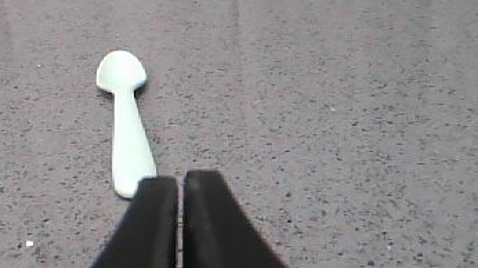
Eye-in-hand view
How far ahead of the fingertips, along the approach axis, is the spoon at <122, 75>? I'd say 0.299m.
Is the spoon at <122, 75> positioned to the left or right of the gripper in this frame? Left, that's it.
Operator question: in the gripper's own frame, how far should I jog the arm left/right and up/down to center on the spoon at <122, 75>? It's 0.028m left and 0.105m down.
